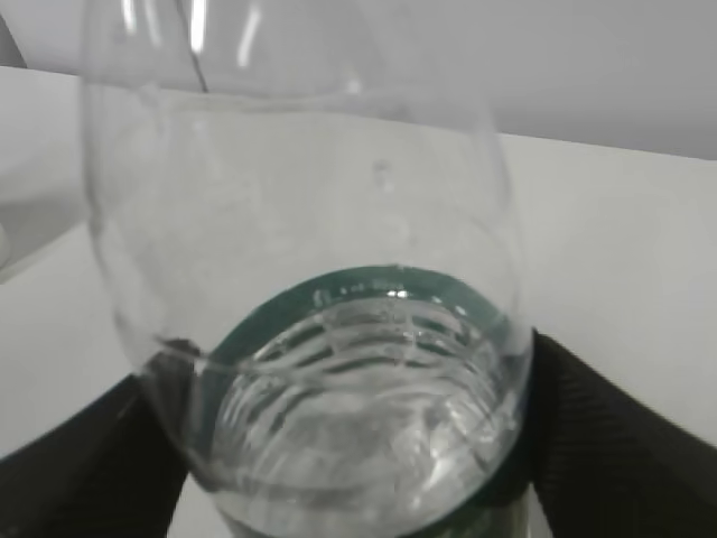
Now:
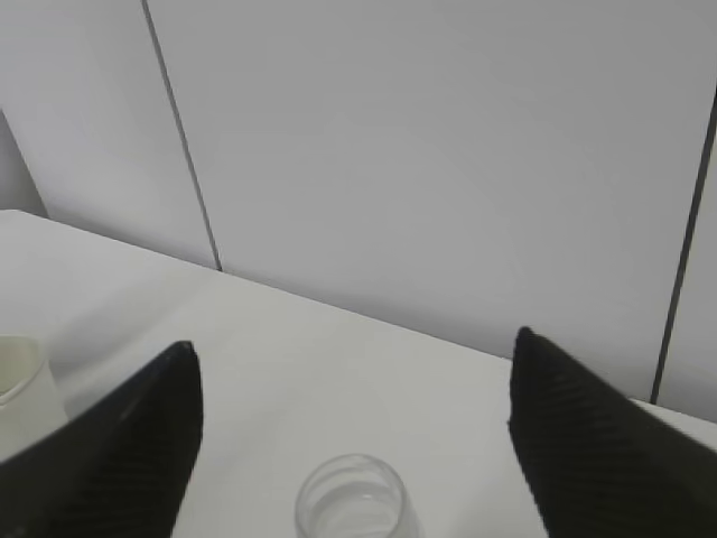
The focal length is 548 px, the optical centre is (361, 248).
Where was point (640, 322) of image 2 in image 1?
out of view
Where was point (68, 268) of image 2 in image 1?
[37, 104]
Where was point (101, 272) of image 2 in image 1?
[71, 105]
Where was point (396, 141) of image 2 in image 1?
out of view
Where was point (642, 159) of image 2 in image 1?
out of view
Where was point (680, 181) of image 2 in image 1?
out of view
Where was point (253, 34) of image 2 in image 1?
out of view
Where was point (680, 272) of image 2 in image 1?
out of view
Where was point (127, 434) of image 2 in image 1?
on the gripper
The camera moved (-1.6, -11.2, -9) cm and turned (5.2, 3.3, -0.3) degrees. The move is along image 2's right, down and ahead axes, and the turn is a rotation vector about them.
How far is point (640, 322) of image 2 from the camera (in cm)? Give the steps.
Same point in image 1: out of view, so can't triangulate
Estimated depth ≈ 35.7 cm
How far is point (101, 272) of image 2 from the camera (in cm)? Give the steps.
Same point in image 1: (71, 105)
Lens distortion: small
Without the rotation = (71, 105) rotated by (-5.2, -3.3, 0.3) degrees = (36, 152)
Disparity in y = 152 − 272 = -120 px
Pixels from centre = 152 − 248 = -96 px
Depth = (focal length × move down − pixels from centre × move ahead) ÷ disparity = (548 × (-11.2) − (-96) × (-9)) ÷ (-120) = (-6137.6 − 864) ÷ (-120) = -7001.6 ÷ (-120) = 58.3 cm
